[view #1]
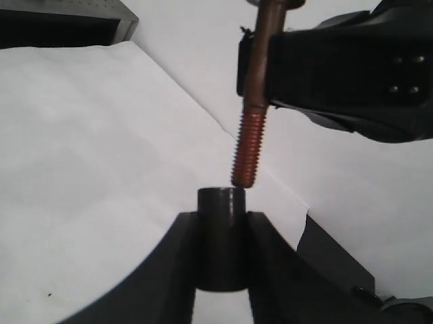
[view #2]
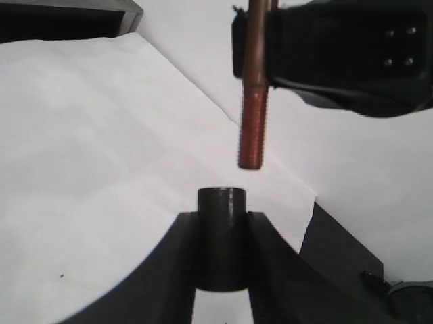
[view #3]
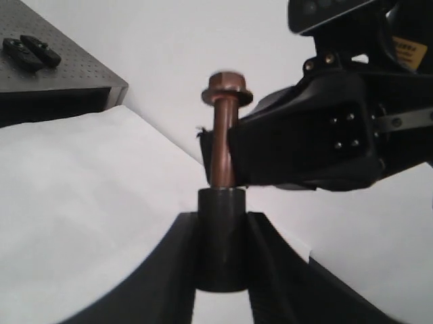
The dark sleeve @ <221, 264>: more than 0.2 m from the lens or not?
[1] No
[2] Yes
1
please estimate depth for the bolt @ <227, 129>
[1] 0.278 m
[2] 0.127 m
2
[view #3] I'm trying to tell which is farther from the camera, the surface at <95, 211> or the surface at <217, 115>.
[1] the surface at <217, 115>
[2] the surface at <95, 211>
2
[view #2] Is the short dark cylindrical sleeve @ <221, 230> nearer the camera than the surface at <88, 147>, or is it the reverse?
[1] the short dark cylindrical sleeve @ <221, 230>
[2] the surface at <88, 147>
1
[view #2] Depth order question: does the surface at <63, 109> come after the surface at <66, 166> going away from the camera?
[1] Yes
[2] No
1
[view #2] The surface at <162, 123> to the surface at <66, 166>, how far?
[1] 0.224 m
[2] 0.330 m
1
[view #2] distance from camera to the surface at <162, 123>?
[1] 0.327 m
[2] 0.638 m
2
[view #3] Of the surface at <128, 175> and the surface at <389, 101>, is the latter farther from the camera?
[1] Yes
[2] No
2
